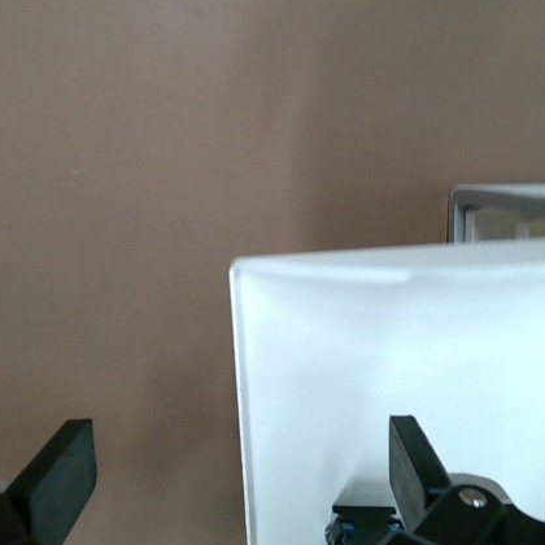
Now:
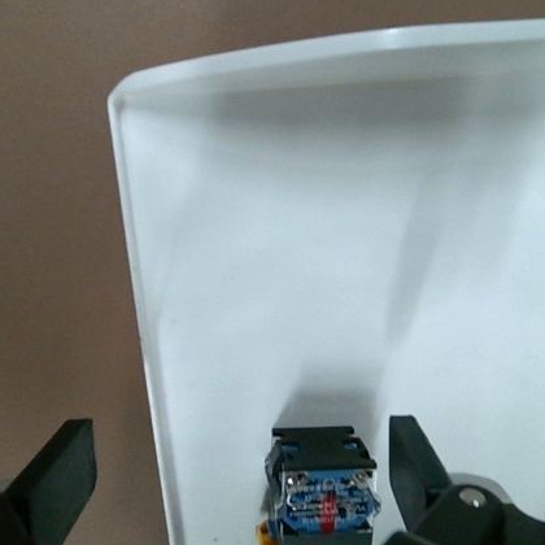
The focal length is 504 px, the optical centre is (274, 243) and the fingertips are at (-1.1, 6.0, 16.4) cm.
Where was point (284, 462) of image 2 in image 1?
[344, 538]
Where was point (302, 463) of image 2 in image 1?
[359, 542]
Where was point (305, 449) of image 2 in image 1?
[360, 528]
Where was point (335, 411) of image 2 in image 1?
[382, 495]
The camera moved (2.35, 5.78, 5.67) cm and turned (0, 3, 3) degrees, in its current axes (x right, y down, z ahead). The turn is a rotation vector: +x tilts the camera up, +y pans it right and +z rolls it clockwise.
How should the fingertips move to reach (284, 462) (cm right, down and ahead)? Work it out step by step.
Same point in image 1: (344, 538)
Lens distortion: small
Corrected for the turn = (344, 538) rotated by (0, -3, -3) degrees = (332, 533)
Parallax in y = 533 - 462 = 71 px
Pixels from centre = 533 - 243 = 290 px
Depth = (focal length × move down - pixels from centre × move ahead) / parallax = (504 × 5.78 - 290 × 5.67) / 71 = (2913.12 - 1644.3) / 71 = 1268.82 / 71 = 17.9 cm
Right of the camera = (x - centre x) × depth / focal length = (284 - 274) × 17.9 / 504 = 0.4 cm
Down from the camera = (y - centre y) × depth / focal length = (462 - 243) × 17.9 / 504 = 7.8 cm
Offset = (right, down, depth) - fingertips = (0.4, 7.8, 17.9) - (-1.1, 6.0, 16.4) = (1.5, 1.8, 1.5) cm
Between the fingers? no
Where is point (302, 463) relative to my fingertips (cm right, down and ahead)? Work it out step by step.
Same point in image 1: (359, 542)
Lens distortion: small
Corrected for the turn = (359, 542) rotated by (0, -3, -3) degrees = (347, 535)
Parallax in y = 535 - 463 = 72 px
Pixels from centre = 535 - 243 = 292 px
Depth = (focal length × move down - pixels from centre × move ahead) / parallax = (504 × 5.78 - 292 × 5.67) / 72 = (2913.12 - 1655.64) / 72 = 1257.48 / 72 = 17.5 cm
Right of the camera = (x - centre x) × depth / focal length = (302 - 274) × 17.5 / 504 = 1.0 cm
Down from the camera = (y - centre y) × depth / focal length = (463 - 243) × 17.5 / 504 = 7.6 cm
Offset = (right, down, depth) - fingertips = (1.0, 7.6, 17.5) - (-1.1, 6.0, 16.4) = (2.1, 1.6, 1.1) cm
Between the fingers? no
